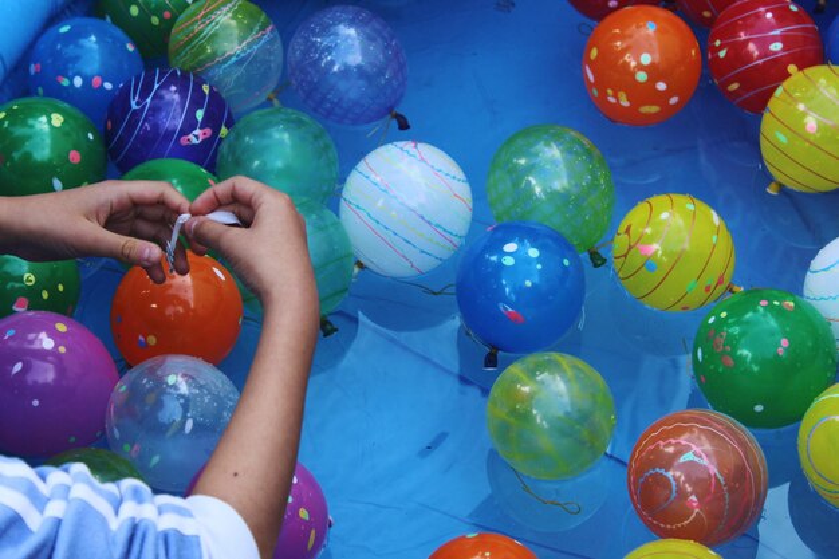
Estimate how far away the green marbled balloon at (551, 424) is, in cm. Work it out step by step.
Endpoints: (486, 416), (615, 416)
True size ≈ 28.2 cm
Apparent size = 615 − 486 = 129 px
Focal length ≈ 1010 px
Depth = focal length × true size / apparent size = 1010 × 28.2 / 129 = 220.8 cm
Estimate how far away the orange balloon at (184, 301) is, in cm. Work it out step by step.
Endpoints: (110, 308), (243, 308)
True size ≈ 30.6 cm
Apparent size = 243 − 110 = 133 px
Depth = focal length × true size / apparent size = 1010 × 30.6 / 133 = 232.4 cm
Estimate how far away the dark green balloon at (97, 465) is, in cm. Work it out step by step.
Endpoints: (62, 452), (142, 479)
True size ≈ 16.7 cm
Apparent size = √((142 − 62)² + (479 − 452)²) = 84 px
Depth = focal length × true size / apparent size = 1010 × 16.7 / 84 = 200.8 cm
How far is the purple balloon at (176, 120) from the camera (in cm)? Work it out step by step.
Endpoints: (106, 120), (232, 120)
True size ≈ 32.7 cm
Apparent size = 232 − 106 = 126 px
Depth = focal length × true size / apparent size = 1010 × 32.7 / 126 = 262.1 cm
